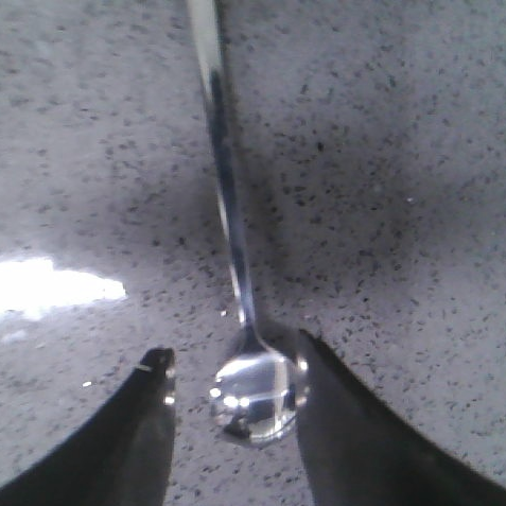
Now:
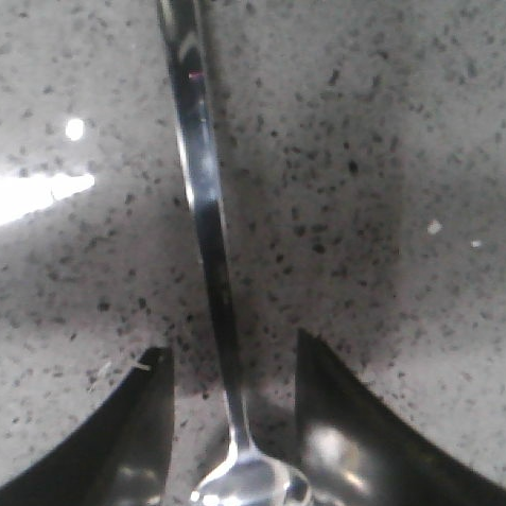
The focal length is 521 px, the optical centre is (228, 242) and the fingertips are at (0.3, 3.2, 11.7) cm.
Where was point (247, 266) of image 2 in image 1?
[252, 215]
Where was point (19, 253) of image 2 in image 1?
[103, 203]
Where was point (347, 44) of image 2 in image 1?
[311, 68]
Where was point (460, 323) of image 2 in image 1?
[405, 259]
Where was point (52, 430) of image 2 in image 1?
[117, 337]
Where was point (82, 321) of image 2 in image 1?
[141, 254]
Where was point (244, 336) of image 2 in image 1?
[250, 268]
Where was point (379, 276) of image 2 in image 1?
[343, 223]
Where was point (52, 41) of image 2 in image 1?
[130, 70]
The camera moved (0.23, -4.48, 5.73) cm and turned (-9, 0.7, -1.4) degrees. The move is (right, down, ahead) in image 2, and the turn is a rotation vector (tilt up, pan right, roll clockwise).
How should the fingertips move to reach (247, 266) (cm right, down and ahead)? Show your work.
In image 1: (252, 215)
Lens distortion: small
Without the rotation = (252, 215) rotated by (9, -0.7, 1.4) degrees = (248, 132)
Disparity in y = 132 - 266 = -134 px
Pixels from centre = 132 - 242 = -110 px
Depth = (focal length · move down - pixels from centre · move ahead) / disparity = (521 · (-4.48) - (-110) · 5.73) / (-134) = (-2334.08 - (-630.3)) / (-134) = -1703.78 / (-134) = 12.7 cm
Right of the camera = (x - centre x) · depth / focal length = (247 - 228) · 12.7 / 521 = 0.5 cm
Down from the camera = (y - centre y) · depth / focal length = (266 - 242) · 12.7 / 521 = 0.6 cm
Offset = (right, down, depth) - fingertips = (0.5, 0.6, 12.7) - (0.3, 3.2, 11.7) = (0.2, -2.6, 1.0) cm
Would the fingertips close on that exact spot? no
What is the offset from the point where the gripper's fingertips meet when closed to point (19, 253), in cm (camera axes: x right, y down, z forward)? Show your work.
In image 1: (103, 203)
Lens distortion: small
Without the rotation = (103, 203) rotated by (9, -0.7, 1.4) degrees = (95, 116)
Disparity in y = 116 - 253 = -137 px
Pixels from centre = 116 - 242 = -126 px
Depth = (focal length · move down - pixels from centre · move ahead) / disparity = (521 · (-4.48) - (-126) · 5.73) / (-137) = (-2334.08 - (-721.98)) / (-137) = -1612.1 / (-137) = 11.8 cm
Right of the camera = (x - centre x) · depth / focal length = (19 - 228) · 11.8 / 521 = -4.7 cm
Down from the camera = (y - centre y) · depth / focal length = (253 - 242) · 11.8 / 521 = 0.2 cm
Offset = (right, down, depth) - fingertips = (-4.7, 0.2, 11.8) - (0.3, 3.2, 11.7) = (-5.0, -3.0, 0.1) cm
Would the fingertips close on that exact spot? no
